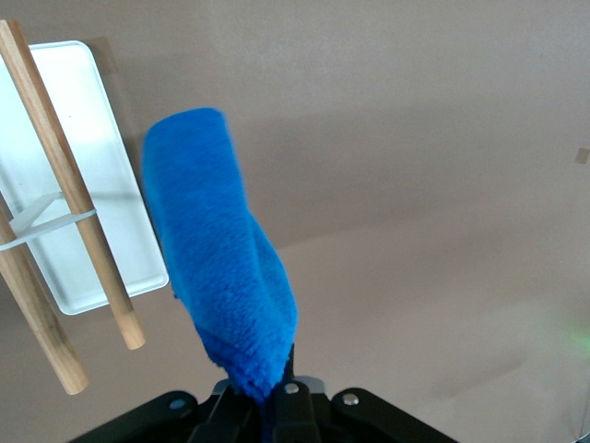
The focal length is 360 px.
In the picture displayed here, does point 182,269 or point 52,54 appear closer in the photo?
point 182,269

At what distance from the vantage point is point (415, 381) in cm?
59.3

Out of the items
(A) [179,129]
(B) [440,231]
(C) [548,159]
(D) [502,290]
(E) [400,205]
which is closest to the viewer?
(A) [179,129]

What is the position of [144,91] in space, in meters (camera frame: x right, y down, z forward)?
(-0.142, -0.124, 0.328)

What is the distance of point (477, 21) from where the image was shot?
1.419 feet

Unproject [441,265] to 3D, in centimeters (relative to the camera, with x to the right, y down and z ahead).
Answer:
(21.4, 6.0, 53.3)

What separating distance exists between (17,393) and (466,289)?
601mm

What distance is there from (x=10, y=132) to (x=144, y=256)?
0.155 metres

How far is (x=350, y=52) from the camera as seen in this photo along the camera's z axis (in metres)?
0.387

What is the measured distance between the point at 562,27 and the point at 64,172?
24.21 inches

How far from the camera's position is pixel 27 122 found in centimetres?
30.2

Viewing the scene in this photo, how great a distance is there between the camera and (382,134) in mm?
431

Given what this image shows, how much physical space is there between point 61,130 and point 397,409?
0.814 ft

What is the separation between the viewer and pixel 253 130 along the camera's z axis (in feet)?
1.232

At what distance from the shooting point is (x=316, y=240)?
44.3 centimetres

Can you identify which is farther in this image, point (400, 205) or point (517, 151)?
point (517, 151)

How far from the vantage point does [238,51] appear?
1.138 feet
